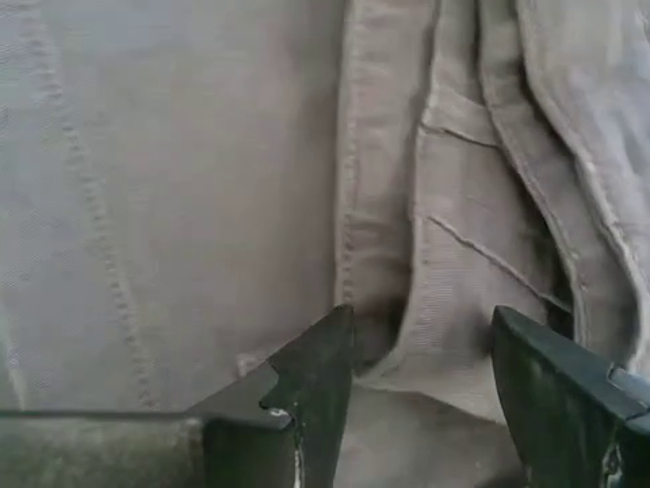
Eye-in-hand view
depth of the spot at column 633, row 232
(A) 16cm
(B) 10cm
=> (B)
Along the viewing direction, how far away is the spot at column 0, row 167?
(A) 12cm
(B) 5cm
=> (A)
What is the depth value of the spot at column 79, row 370?
(A) 5cm
(B) 17cm
(C) 12cm
(D) 8cm
=> (C)
I need to know: is the spot at column 452, row 22 over 7cm from the camera?
(A) No
(B) Yes
=> (B)
From where this photo was taken, how far away is the spot at column 10, row 124?
(A) 12cm
(B) 6cm
=> (A)
How far is the spot at column 136, row 58 from where the picture was taken?
(A) 12cm
(B) 20cm
=> (A)
